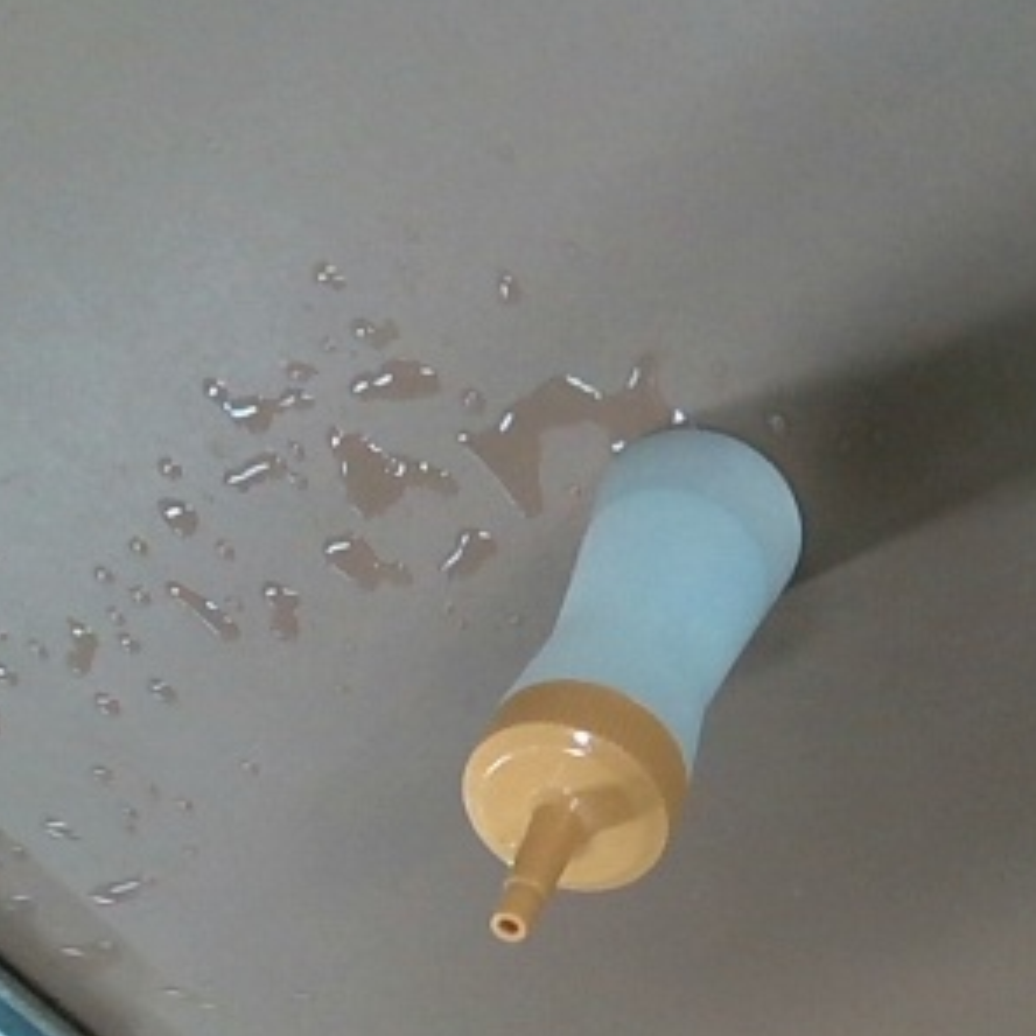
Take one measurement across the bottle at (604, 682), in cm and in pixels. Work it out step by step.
Actual size ~ 4.6 cm
Endpoints: (540, 651), (701, 728)
Apparent size = sqrt((701 - 540)**2 + (728 - 651)**2) = 178 px
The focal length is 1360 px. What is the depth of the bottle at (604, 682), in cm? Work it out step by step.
Depth = focal length * actual size / apparent size = 1360 * 4.6 / 178 = 35.1 cm
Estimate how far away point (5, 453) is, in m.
0.510
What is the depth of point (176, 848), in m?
0.612
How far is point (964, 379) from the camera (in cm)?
41.2
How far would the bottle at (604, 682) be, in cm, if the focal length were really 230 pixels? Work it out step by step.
Depth = focal length * actual size / apparent size = 230 * 4.6 / 178 = 5.9 cm
